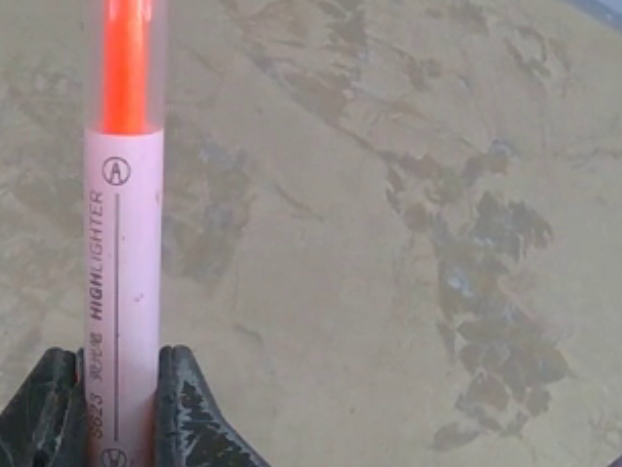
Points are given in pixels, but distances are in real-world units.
<question>Measure how far the spot at <620, 15> and the spot at <125, 27> are from each other.</question>
<answer>65.3 cm</answer>
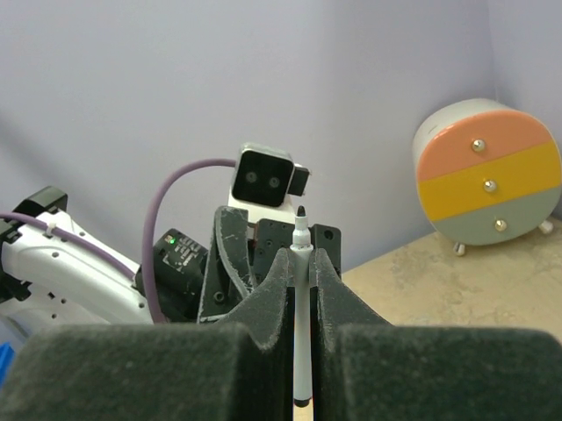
<question>Measure how far the spot at <60, 267> and the spot at <18, 282> are from each other.</question>
<answer>7.0 cm</answer>
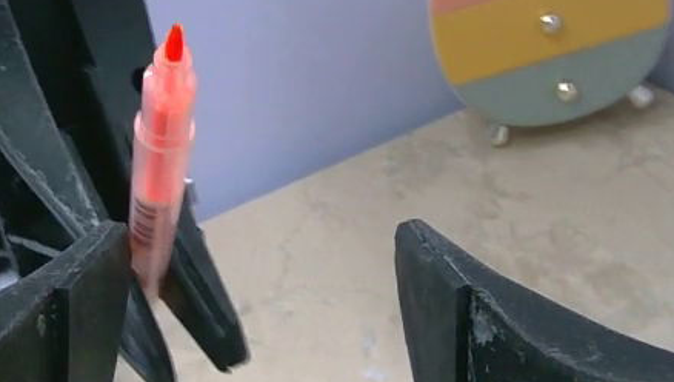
<question>Measure how far the spot at <403, 194> and the spot at <225, 367> are from each other.</question>
<answer>61.1 cm</answer>
